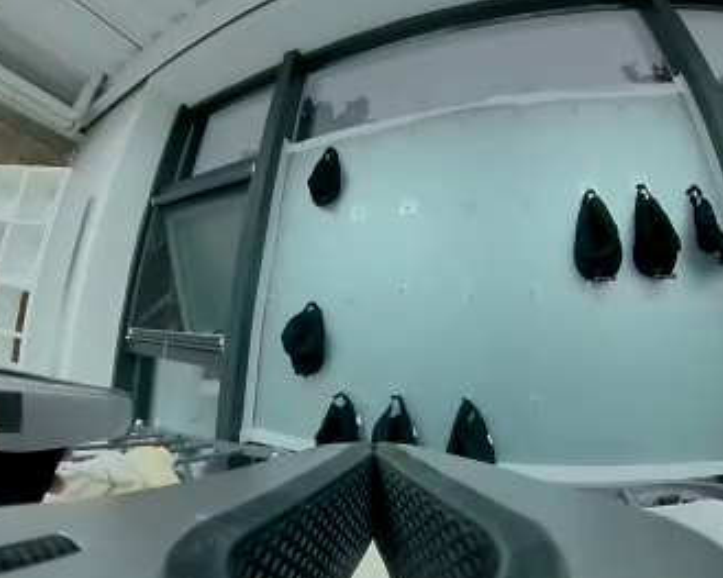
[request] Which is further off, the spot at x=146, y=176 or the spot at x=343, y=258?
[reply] The spot at x=146, y=176
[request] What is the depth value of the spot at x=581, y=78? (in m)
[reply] 0.95 m
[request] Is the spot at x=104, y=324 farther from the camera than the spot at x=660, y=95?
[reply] Yes
